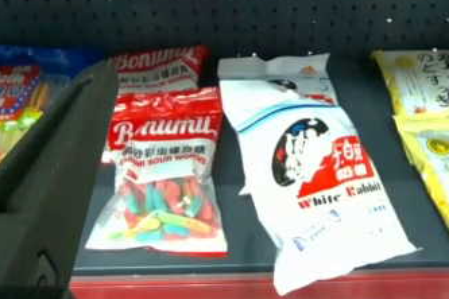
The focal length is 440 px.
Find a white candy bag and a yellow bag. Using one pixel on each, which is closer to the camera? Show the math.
White candy bag: pixel (328, 218), depth ≈ 39.2 cm
Yellow bag: pixel (433, 140), depth ≈ 47.6 cm
Comparison: 39.2 < 47.6
Answer: white candy bag
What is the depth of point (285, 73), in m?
0.556
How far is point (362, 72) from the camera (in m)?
0.577
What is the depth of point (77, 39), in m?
0.566
